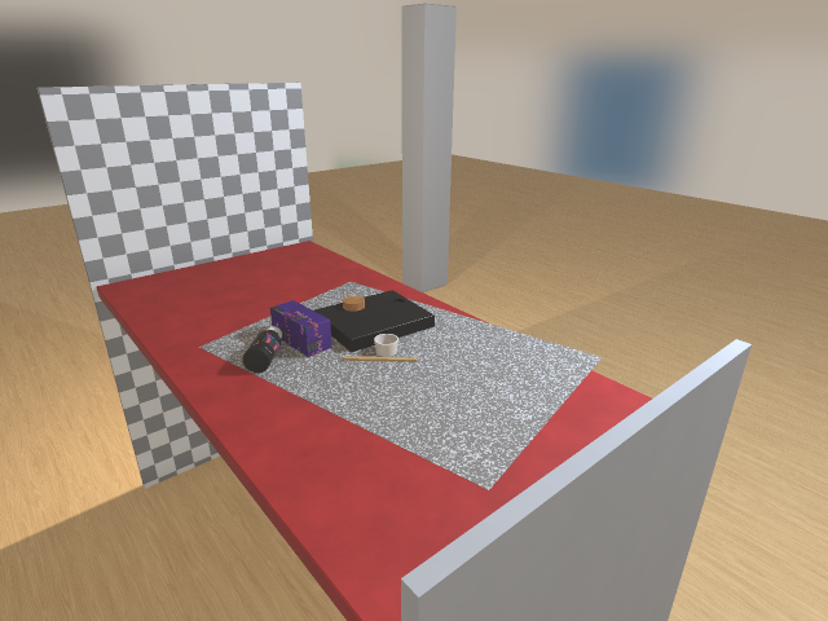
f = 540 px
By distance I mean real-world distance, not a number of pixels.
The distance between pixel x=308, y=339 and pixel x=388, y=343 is 14.7 cm.
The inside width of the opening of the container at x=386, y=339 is 3.9 cm.
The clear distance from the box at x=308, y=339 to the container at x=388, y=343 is 8.0 cm.
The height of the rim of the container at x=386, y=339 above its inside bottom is 2.3 cm.
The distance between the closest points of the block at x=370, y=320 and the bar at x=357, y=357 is 2.1 cm.
